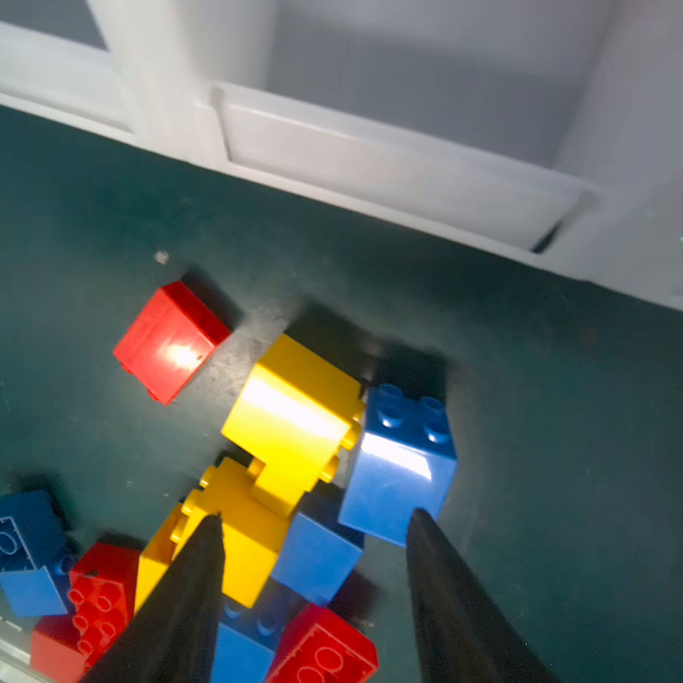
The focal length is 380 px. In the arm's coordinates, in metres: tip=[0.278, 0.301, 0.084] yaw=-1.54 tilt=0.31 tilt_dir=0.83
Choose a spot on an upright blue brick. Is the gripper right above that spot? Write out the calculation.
Upright blue brick: at (400, 467)
Where the gripper would land: (328, 442)
Offset right in the picture ~ 0.025 m
Offset up in the picture ~ -0.006 m
Picture right, in the arm's axes = (cos(yaw), sin(yaw)) = (cos(-1.54), sin(-1.54)) = (0.031, -1.000)
Picture up, in the arm's axes = (-sin(yaw), cos(yaw)) = (1.000, 0.031)
Move = offset right * picture right + offset up * picture up = 0.025 * (0.031, -1.000) + (-0.006) * (1.000, 0.031) = (-0.005, -0.025) m
New position = tip + move = (0.278, 0.301) + (-0.005, -0.025) = (0.273, 0.276) m
Length of the move = sqrt((-0.005)**2 + (-0.025)**2) = 0.025 m
Lined up (within 0.02 m)? 0.025 >= 0.02, so no
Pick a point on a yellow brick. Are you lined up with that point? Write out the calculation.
Yellow brick: at (293, 414)
Where the gripper would land: (328, 442)
Offset right in the picture ~ -0.013 m
Offset up in the picture ~ 0.008 m
Picture right, in the arm's axes = (cos(yaw), sin(yaw)) = (cos(-1.54), sin(-1.54)) = (0.031, -1.000)
Picture up, in the arm's axes = (-sin(yaw), cos(yaw)) = (1.000, 0.031)
Move = offset right * picture right + offset up * picture up = -0.013 * (0.031, -1.000) + 0.008 * (1.000, 0.031) = (0.008, 0.013) m
New position = tip + move = (0.278, 0.301) + (0.008, 0.013) = (0.286, 0.314) m
Length of the move = sqrt(0.008**2 + 0.013**2) = 0.015 m
Lined up (within 0.02 m)? 0.015 < 0.02, so yes
